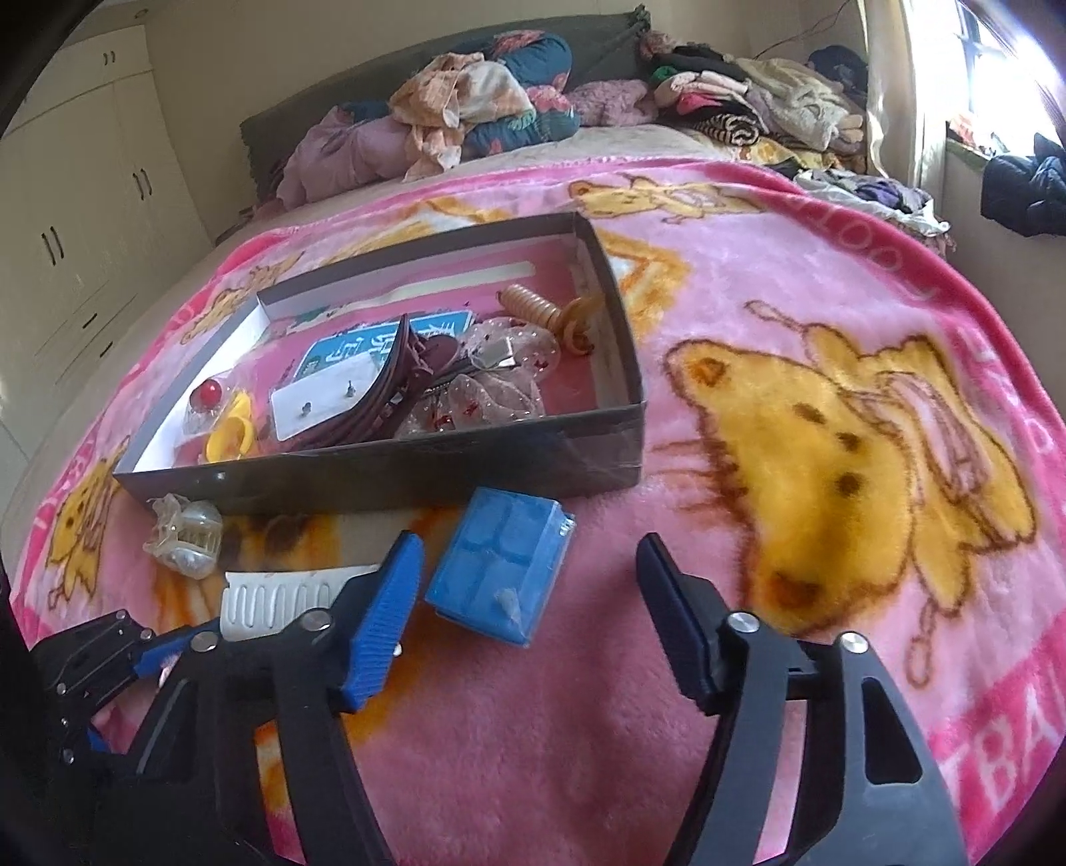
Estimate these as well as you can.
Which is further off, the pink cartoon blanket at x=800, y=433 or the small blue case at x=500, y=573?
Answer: pink cartoon blanket
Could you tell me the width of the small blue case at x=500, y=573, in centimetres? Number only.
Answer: 3
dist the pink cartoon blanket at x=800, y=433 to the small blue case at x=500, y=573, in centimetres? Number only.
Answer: 13
